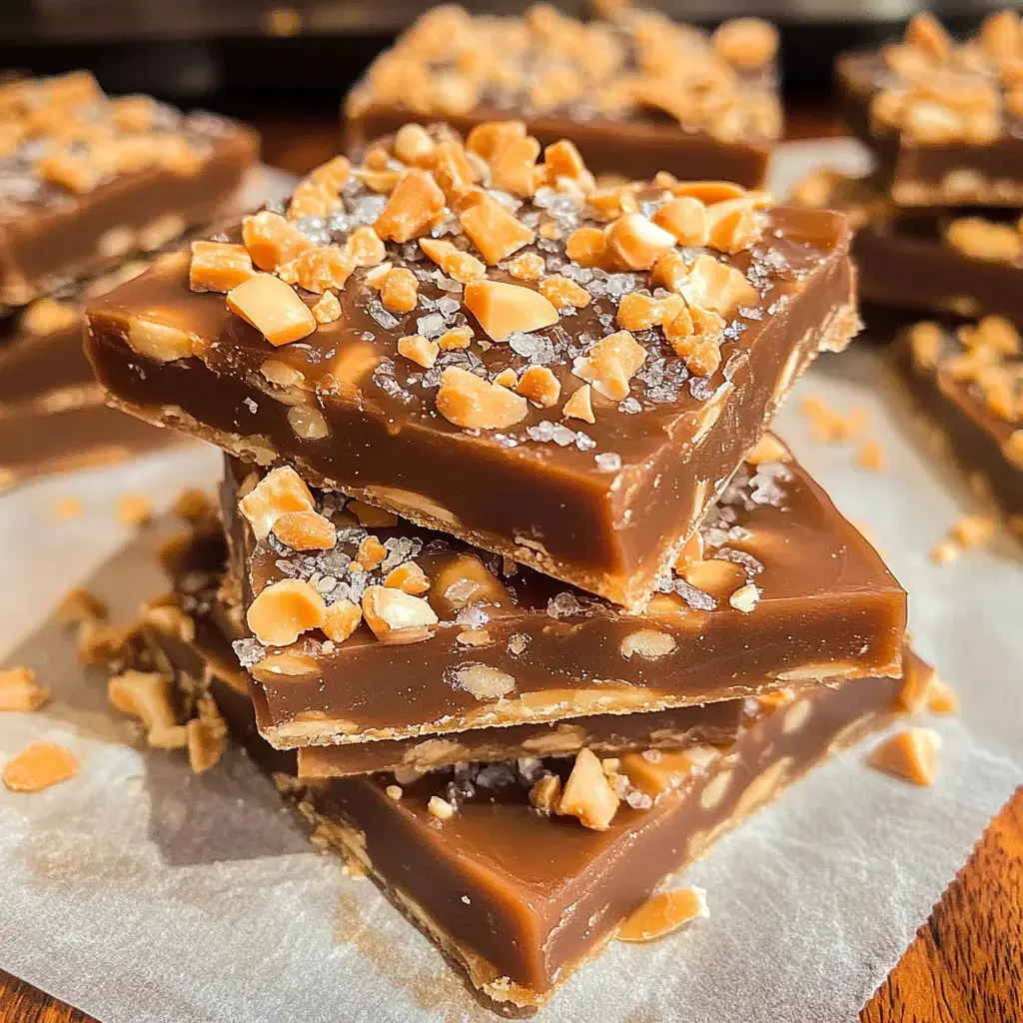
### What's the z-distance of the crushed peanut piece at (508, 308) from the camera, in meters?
approx. 0.154 meters

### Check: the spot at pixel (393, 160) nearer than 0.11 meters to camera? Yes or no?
no

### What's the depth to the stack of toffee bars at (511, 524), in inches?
approx. 5.9 inches

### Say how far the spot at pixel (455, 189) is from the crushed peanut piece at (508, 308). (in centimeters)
approx. 2.2 centimeters

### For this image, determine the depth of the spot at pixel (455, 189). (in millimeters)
approx. 170 millimeters

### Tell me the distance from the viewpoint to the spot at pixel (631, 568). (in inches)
approx. 5.8 inches

